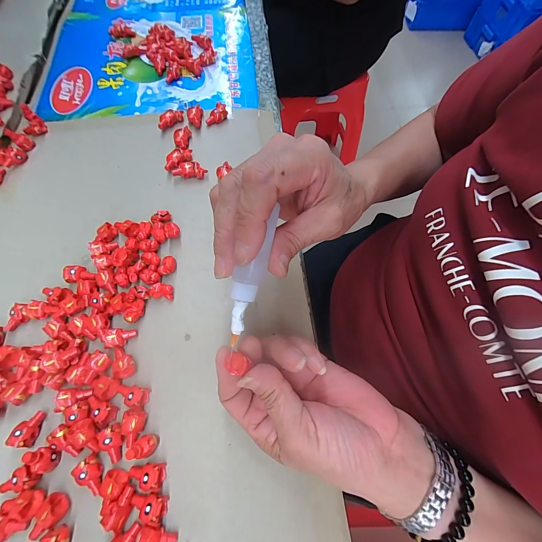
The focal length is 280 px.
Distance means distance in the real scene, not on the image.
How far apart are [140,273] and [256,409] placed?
16.2 cm

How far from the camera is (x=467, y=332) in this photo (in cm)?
18.4

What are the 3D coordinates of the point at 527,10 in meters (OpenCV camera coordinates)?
(1.263, -1.280, 1.353)

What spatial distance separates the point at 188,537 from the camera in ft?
0.629

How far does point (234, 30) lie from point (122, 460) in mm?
573

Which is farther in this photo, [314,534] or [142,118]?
[142,118]

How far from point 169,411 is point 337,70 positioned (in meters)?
0.890

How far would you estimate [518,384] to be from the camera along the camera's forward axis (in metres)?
0.160

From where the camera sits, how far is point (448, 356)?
0.652 feet

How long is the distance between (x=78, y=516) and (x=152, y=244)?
0.698 feet

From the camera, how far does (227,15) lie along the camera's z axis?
44.5cm

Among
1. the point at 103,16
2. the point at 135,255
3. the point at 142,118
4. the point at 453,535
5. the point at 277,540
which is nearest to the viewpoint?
the point at 453,535

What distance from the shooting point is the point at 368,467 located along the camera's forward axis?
0.532ft

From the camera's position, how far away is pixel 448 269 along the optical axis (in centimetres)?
19.6

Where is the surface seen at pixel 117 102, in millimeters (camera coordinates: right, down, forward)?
(-206, -227, 370)

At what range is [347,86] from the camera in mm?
790

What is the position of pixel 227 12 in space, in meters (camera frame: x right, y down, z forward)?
(-0.071, -0.423, 0.450)

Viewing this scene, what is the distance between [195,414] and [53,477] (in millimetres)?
107

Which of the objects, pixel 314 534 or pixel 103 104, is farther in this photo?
pixel 103 104

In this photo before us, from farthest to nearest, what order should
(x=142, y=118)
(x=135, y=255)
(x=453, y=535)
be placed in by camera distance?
(x=142, y=118) > (x=135, y=255) > (x=453, y=535)

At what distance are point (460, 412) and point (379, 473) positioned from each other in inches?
3.06

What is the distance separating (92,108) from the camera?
1.193 ft
